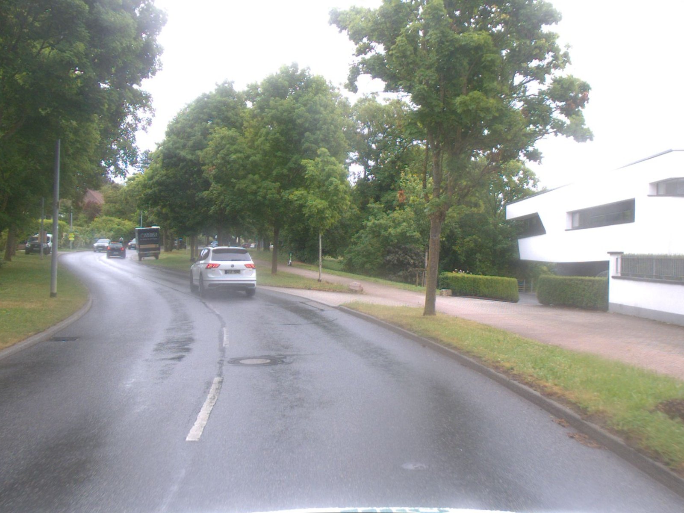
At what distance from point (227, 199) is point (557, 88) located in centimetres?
2324

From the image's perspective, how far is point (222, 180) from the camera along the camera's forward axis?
1428 inches

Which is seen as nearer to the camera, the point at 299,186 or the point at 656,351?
the point at 656,351

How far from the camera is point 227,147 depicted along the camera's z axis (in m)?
34.6

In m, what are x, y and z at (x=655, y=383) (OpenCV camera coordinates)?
(3.24, 1.25, 7.09)

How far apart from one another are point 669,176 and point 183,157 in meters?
27.6

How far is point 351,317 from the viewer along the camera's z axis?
646 inches

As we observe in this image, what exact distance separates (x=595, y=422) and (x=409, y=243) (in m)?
47.6

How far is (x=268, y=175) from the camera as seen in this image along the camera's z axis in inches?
1584

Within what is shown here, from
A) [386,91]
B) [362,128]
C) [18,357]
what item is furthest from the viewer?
[362,128]

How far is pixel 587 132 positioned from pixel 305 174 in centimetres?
2174

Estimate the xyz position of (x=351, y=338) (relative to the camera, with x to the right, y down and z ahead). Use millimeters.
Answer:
(171, 1390, 12266)

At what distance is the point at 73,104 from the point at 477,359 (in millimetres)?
13302

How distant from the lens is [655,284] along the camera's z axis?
1853 cm

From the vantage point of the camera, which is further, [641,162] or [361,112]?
[361,112]

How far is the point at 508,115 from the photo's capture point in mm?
16049

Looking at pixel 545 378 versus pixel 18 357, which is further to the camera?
pixel 18 357

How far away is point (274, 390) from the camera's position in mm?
7807

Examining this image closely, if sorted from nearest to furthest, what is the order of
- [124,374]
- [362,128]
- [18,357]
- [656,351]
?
[124,374] < [18,357] < [656,351] < [362,128]

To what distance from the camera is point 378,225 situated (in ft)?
175

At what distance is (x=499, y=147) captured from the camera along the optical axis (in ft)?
46.4

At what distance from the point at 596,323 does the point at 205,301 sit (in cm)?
1177

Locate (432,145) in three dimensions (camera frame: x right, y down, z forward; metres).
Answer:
(2.12, -2.48, 16.08)
